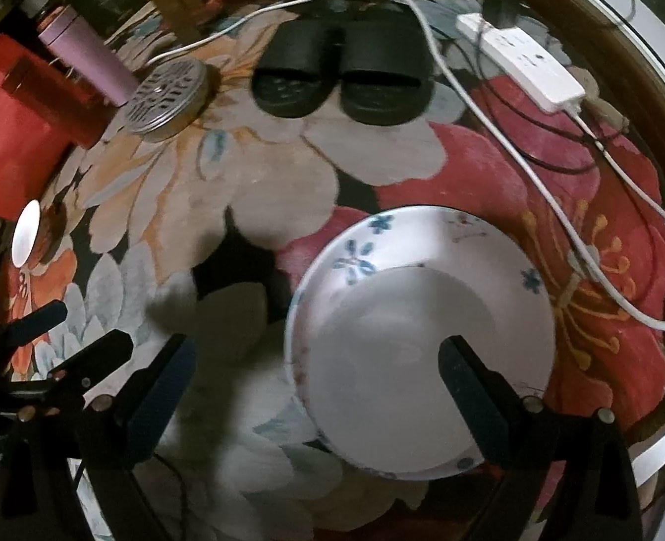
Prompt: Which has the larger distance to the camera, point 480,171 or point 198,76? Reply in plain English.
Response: Of point 480,171 and point 198,76, the one farther from the camera is point 198,76.

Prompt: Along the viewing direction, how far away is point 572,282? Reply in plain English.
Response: The depth at point 572,282 is 0.221 m.

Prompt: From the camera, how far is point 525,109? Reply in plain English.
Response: The estimated depth of point 525,109 from the camera is 0.263 m.

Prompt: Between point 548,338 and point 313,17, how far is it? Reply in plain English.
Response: distance from point 313,17 to point 548,338 is roughly 0.452 m

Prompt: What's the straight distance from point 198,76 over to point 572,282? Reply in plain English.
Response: Point 198,76 and point 572,282 sit about 0.476 m from each other.

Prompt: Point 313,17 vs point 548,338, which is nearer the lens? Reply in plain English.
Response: Of the two, point 313,17 and point 548,338, the one nearest the camera is point 548,338.

